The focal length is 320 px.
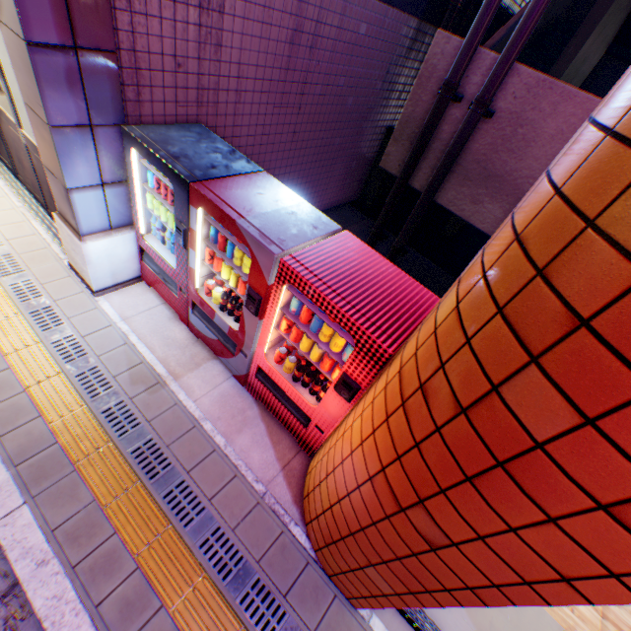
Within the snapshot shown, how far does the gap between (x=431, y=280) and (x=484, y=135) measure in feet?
9.27

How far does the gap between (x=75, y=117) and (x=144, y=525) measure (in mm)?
3698

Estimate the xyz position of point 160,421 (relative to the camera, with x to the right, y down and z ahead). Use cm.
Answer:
(-166, 113, 337)

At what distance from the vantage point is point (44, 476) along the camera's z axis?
2.79 metres

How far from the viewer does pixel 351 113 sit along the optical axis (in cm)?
594

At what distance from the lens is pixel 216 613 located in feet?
8.32

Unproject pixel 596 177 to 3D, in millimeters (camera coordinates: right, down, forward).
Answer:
(850, -416, 953)

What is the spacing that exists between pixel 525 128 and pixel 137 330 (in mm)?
6032

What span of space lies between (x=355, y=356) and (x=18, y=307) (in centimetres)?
410

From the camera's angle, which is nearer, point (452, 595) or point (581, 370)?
point (581, 370)

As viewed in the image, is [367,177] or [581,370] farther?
[367,177]

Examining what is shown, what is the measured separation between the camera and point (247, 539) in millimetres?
2916

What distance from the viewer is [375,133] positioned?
7.00 meters

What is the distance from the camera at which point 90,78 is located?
276 cm

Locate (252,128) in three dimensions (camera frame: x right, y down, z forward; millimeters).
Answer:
(-893, -2665, 4500)

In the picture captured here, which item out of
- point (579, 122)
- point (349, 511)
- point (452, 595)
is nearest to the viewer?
point (452, 595)

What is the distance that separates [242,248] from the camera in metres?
2.89

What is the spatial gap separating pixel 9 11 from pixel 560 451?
4.27m

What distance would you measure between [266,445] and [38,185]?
4.86 m

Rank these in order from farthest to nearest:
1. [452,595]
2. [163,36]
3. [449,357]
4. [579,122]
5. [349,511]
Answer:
[579,122] > [163,36] > [349,511] > [452,595] > [449,357]

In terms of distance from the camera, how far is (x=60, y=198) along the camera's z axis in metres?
3.48

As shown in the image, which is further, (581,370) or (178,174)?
(178,174)

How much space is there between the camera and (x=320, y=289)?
2334 mm
